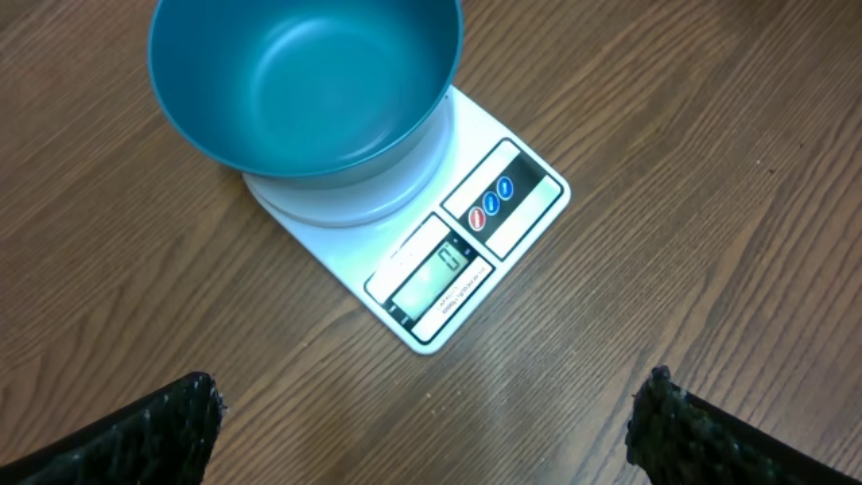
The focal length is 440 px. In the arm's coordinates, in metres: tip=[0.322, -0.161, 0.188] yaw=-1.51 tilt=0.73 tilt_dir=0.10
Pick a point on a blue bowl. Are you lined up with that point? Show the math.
Blue bowl: pixel (303, 88)
Going straight down, the gripper lands at: (440, 377)
Gap right in the image ≈ -0.091 m
Gap up in the image ≈ 0.182 m
Image right, in the arm's axes = (cos(yaw), sin(yaw)) = (cos(-1.51), sin(-1.51)) = (0.061, -0.998)
Image up, in the arm's axes = (-sin(yaw), cos(yaw)) = (0.998, 0.061)
Move = gap right * image right + gap up * image up = -0.091 * (0.061, -0.998) + 0.182 * (0.998, 0.061) = (0.176, 0.102) m
Target = tip + move = (0.322, -0.161) + (0.176, 0.102) = (0.498, -0.059) m
Length of the move = sqrt(0.176^2 + 0.102^2) = 0.203 m
Lined up (within 0.02 m)? 0.203 >= 0.02, so no
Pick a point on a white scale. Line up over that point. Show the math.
White scale: pixel (465, 236)
Going straight down, the gripper lands at: (440, 377)
Gap right in the image ≈ 0.015 m
Gap up in the image ≈ 0.089 m
Image right, in the arm's axes = (cos(yaw), sin(yaw)) = (cos(-1.51), sin(-1.51)) = (0.061, -0.998)
Image up, in the arm's axes = (-sin(yaw), cos(yaw)) = (0.998, 0.061)
Move = gap right * image right + gap up * image up = 0.015 * (0.061, -0.998) + 0.089 * (0.998, 0.061) = (0.090, -0.010) m
Target = tip + move = (0.322, -0.161) + (0.090, -0.010) = (0.412, -0.171) m
Length of the move = sqrt(0.090^2 + (-0.010)^2) = 0.091 m
Lined up to begin with (within 0.02 m)? 0.091 >= 0.02, so no
